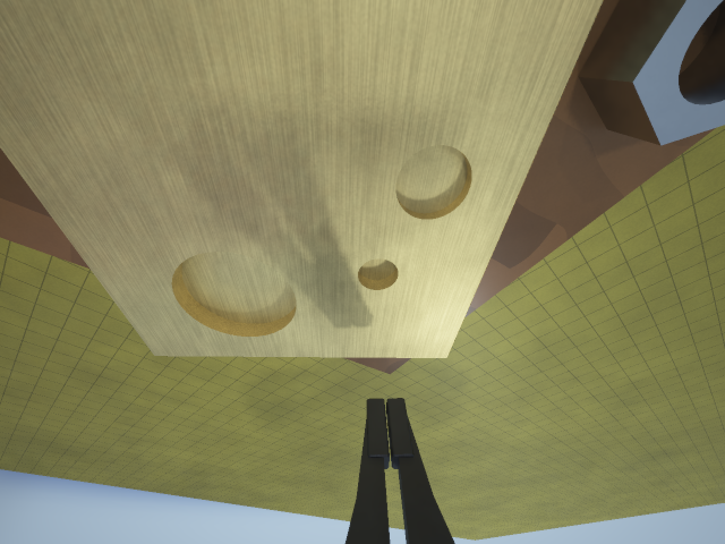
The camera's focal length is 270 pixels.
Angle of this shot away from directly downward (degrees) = 39
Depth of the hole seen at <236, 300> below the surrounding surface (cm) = 0.8
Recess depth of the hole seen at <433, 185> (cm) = 0.5
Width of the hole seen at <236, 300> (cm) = 5.0
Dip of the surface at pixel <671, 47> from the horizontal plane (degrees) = 0
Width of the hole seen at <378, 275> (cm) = 1.6
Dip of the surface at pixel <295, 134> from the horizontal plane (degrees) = 0
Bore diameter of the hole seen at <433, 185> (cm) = 2.4
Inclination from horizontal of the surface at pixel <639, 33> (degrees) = 90
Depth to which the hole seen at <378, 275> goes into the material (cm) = 0.7
